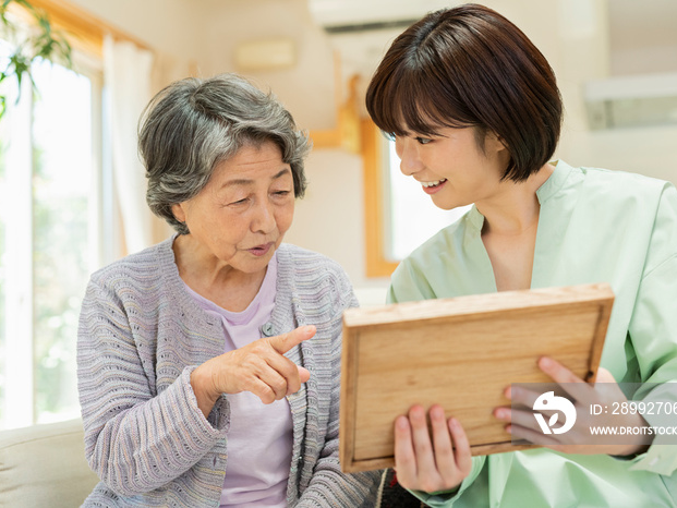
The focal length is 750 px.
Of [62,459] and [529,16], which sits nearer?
[62,459]

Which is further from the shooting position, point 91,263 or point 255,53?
point 255,53

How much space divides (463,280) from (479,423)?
0.39m

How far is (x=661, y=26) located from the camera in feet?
12.7

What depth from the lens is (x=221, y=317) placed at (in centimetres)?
137

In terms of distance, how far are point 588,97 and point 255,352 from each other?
8.84ft

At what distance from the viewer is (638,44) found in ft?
12.8

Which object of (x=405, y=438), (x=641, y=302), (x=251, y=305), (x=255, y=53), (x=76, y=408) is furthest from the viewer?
(x=255, y=53)

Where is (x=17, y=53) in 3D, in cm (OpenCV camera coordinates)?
(-93, -58, 218)

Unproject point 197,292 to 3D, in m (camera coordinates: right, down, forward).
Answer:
(-0.26, 0.07, 1.40)

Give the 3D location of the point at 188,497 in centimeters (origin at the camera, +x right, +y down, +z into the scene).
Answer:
(-25, 41, 126)

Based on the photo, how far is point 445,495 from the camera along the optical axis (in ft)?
3.79

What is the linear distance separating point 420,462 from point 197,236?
2.04 feet

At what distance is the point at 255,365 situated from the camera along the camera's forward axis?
1.07m

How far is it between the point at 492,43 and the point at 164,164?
1.95ft

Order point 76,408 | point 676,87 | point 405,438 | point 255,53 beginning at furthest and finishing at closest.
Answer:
point 255,53, point 76,408, point 676,87, point 405,438

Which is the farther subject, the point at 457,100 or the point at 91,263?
the point at 91,263

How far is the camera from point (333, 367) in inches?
54.6

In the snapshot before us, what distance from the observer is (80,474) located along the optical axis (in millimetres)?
1442

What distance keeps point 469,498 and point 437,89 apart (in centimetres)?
66

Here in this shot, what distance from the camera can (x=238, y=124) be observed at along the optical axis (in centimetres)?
127

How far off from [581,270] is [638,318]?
4.6 inches

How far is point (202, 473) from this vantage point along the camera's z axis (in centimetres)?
125
